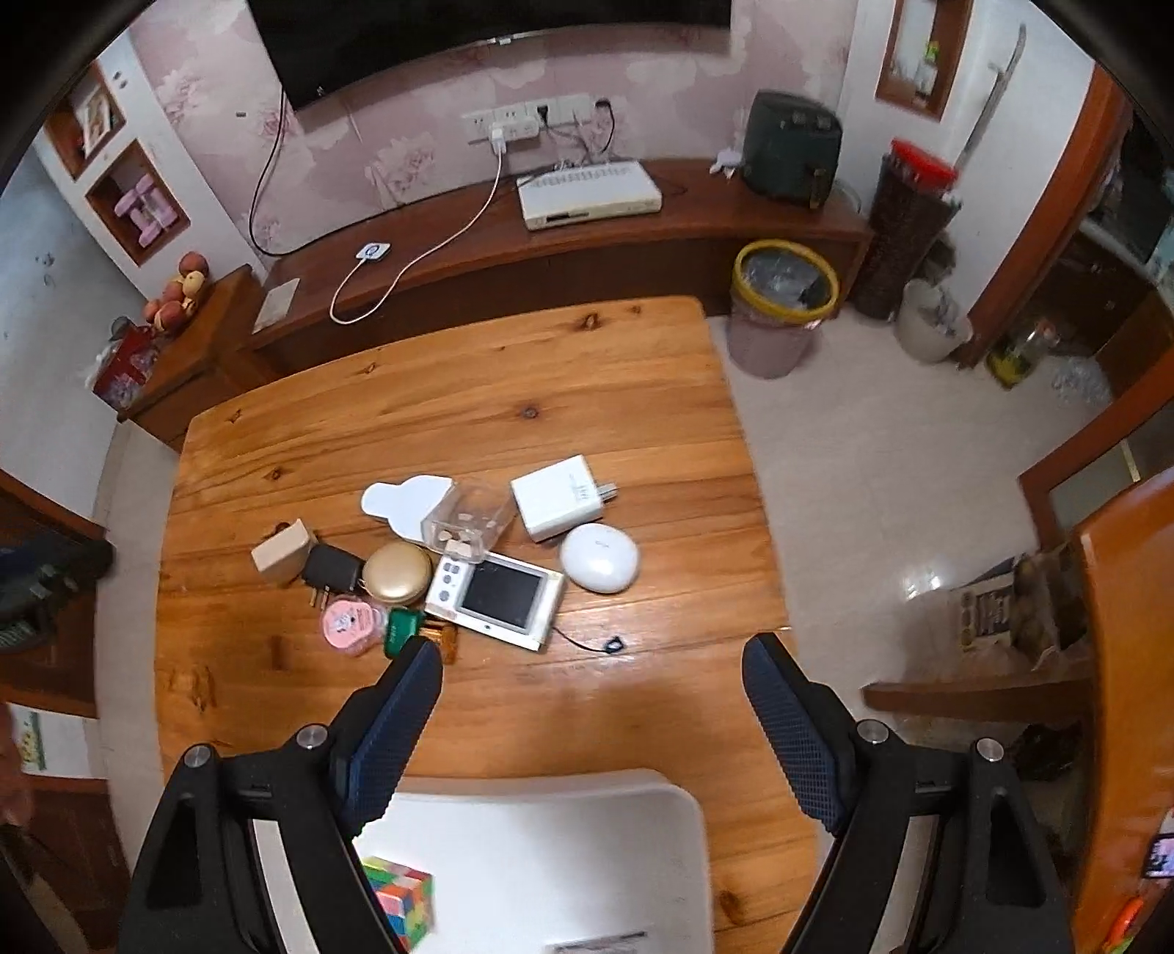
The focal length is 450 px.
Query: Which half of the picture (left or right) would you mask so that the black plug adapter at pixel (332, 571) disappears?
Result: left
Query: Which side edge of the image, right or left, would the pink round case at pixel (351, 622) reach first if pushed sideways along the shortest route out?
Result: left
